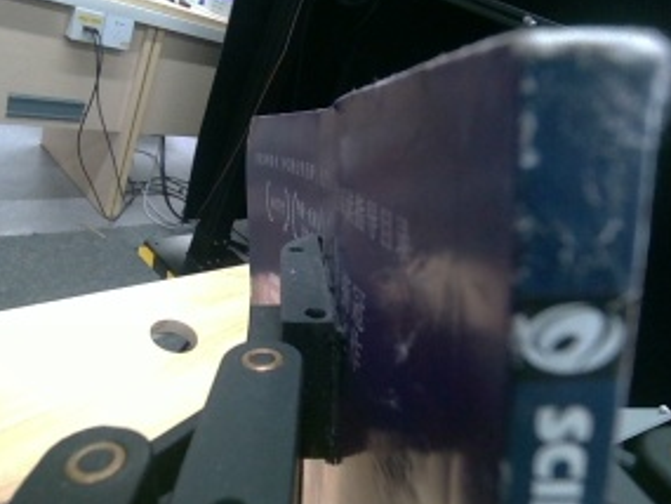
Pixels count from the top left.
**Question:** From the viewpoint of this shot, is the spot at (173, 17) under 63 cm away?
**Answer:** nope

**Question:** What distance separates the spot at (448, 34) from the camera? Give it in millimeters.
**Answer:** 1315 mm

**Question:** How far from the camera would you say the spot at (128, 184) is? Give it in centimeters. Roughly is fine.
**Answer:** 193 cm

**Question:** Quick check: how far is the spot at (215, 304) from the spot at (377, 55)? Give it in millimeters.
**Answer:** 1123 mm

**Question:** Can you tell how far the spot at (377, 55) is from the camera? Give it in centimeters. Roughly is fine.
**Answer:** 148 cm

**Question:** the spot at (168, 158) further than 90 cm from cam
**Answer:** yep

